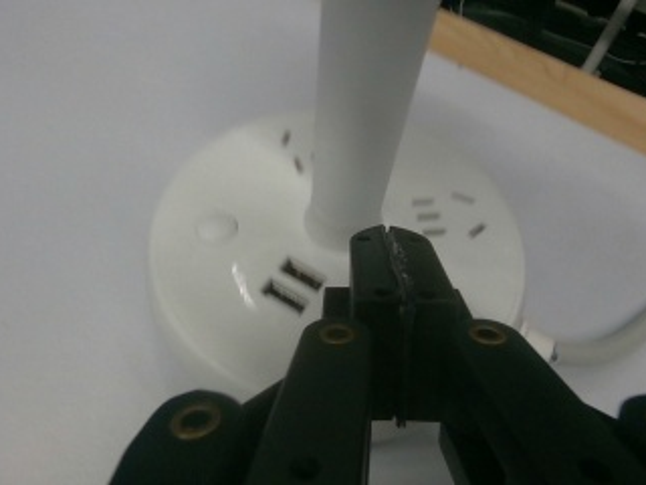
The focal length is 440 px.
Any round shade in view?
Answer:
no
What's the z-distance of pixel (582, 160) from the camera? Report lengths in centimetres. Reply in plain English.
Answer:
Roughly 21.0 cm from the viewpoint.
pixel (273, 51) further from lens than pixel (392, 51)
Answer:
yes
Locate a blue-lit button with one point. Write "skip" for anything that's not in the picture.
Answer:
skip
